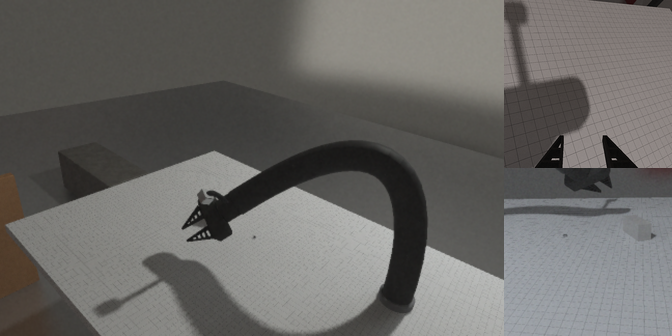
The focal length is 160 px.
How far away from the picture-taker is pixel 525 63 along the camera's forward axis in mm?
248

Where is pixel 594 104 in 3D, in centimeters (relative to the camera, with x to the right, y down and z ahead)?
(1.0, 3.5, 27.5)

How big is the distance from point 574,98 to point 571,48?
99mm

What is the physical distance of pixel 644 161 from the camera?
27.2 centimetres

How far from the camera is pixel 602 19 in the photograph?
0.38 meters

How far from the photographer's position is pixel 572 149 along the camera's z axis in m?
0.23

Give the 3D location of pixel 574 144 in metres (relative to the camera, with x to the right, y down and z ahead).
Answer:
(-0.020, 0.087, 0.230)

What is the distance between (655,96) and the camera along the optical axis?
1.152ft

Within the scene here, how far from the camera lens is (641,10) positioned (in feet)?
1.57

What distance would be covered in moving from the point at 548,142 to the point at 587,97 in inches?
3.80

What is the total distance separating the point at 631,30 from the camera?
41.6 cm

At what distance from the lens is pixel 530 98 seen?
0.23 m

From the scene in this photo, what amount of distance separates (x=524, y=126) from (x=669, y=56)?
397 mm

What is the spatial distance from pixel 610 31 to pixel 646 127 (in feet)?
0.72

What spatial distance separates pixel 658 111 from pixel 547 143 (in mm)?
230

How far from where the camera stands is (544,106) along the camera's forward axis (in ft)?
0.77

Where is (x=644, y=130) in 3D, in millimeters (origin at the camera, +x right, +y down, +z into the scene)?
(99, 83, 300)
